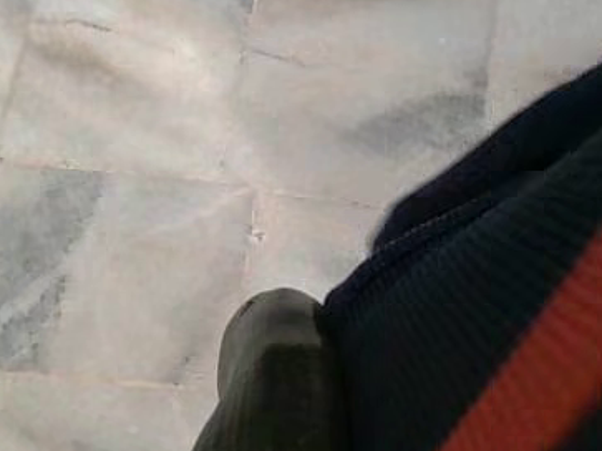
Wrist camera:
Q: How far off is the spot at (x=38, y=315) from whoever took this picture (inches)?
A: 28.8 in
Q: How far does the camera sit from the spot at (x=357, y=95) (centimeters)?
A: 87.4 cm
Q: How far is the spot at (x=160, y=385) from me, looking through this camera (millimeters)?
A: 725 mm
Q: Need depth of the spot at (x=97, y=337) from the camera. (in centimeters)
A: 73.3 cm
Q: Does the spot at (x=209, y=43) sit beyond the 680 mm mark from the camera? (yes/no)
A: yes
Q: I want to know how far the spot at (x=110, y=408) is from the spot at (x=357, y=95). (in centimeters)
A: 48.7 cm
